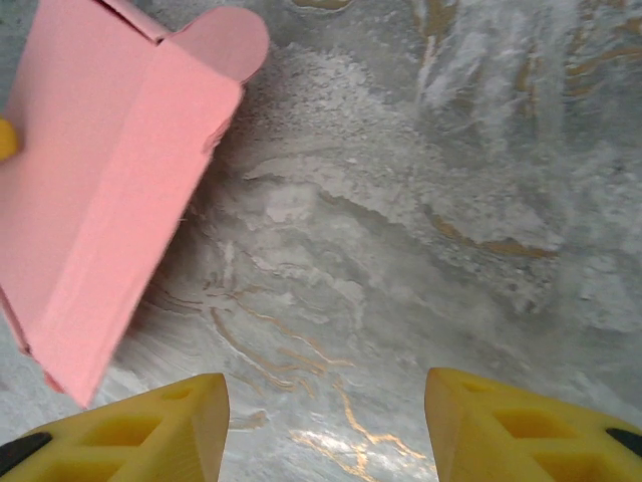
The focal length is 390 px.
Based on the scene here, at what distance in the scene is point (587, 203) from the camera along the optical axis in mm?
105

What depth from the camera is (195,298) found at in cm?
18.1

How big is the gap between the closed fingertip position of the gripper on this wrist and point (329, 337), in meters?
0.051

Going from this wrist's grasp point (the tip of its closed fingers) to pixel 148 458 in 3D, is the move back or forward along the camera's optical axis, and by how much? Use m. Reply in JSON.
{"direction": "back", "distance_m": 0.035}

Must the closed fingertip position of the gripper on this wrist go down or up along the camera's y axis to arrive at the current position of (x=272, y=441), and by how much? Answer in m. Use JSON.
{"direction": "down", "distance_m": 0.044}

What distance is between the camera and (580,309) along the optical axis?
105 millimetres

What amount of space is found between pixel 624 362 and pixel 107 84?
0.639ft

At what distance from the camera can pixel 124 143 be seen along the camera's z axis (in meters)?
0.148

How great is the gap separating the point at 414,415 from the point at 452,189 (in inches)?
2.91

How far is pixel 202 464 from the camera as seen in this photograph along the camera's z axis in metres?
0.077

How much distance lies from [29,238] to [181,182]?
94 mm

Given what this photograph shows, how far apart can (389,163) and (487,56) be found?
44mm

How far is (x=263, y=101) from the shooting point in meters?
0.166

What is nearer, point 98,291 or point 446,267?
point 446,267

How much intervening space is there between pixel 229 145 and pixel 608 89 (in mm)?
138

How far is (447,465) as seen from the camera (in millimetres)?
80

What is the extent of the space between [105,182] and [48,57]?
0.077 m

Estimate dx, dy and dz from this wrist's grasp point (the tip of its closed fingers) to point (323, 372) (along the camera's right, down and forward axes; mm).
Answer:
(-1, 13, 51)

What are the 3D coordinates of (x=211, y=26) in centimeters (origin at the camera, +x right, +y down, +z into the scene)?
(-3.9, -7.5, 13.6)

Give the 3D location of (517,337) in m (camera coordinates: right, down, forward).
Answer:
(0.056, 0.028, 0.113)

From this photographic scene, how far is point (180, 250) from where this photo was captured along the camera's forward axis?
0.188m

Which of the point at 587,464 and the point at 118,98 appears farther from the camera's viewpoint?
the point at 118,98

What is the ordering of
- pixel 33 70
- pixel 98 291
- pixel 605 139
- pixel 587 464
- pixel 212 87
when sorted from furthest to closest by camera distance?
pixel 33 70, pixel 98 291, pixel 212 87, pixel 605 139, pixel 587 464

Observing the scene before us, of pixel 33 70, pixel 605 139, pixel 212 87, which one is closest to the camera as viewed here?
pixel 605 139

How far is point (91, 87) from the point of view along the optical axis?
0.159 metres

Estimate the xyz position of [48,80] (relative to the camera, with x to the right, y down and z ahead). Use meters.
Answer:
(-0.125, -0.073, 0.177)

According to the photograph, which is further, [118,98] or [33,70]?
[33,70]
